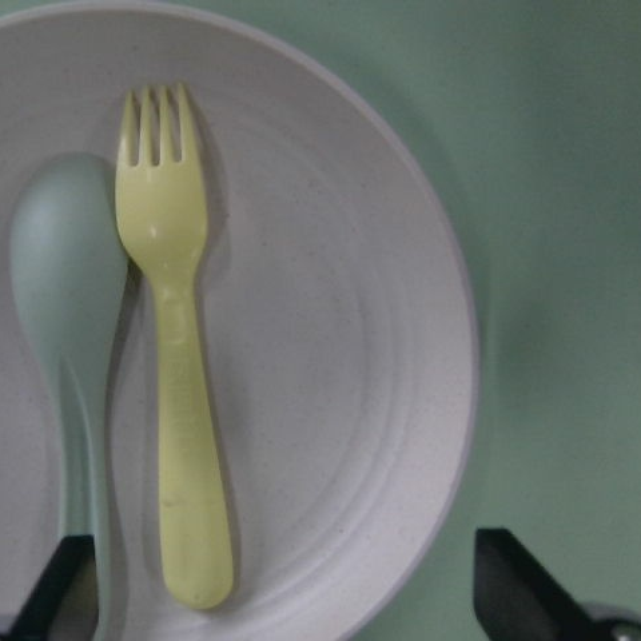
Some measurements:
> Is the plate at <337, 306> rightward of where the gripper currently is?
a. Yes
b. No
a
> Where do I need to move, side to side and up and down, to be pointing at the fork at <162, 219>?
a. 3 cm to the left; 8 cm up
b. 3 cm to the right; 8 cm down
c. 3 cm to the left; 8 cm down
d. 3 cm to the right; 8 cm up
a
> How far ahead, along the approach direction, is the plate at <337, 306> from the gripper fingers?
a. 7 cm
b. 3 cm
b
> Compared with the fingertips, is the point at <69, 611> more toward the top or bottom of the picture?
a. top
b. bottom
b
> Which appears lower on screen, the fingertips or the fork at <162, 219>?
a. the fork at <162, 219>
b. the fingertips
b
